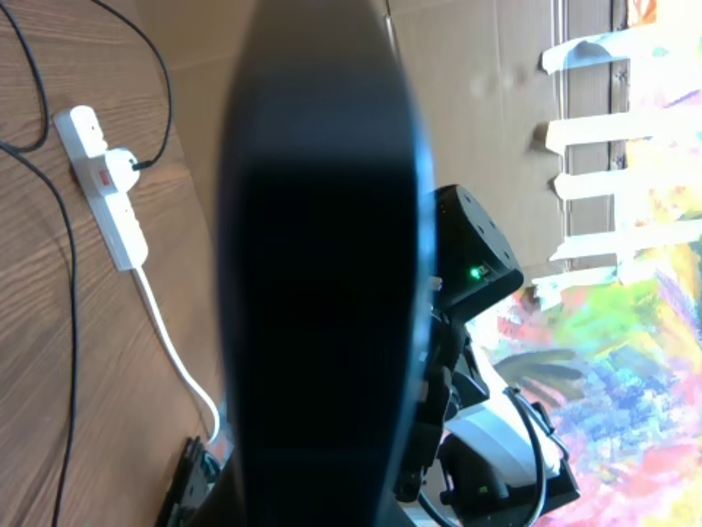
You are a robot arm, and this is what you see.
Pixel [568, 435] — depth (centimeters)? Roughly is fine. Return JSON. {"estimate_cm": 129}
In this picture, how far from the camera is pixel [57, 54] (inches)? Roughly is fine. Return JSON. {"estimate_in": 21}
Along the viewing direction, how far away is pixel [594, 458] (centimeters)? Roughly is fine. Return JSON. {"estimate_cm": 133}
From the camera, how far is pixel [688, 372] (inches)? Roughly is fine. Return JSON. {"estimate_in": 48}
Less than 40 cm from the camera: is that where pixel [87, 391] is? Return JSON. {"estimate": false}
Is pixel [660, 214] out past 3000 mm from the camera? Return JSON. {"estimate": false}
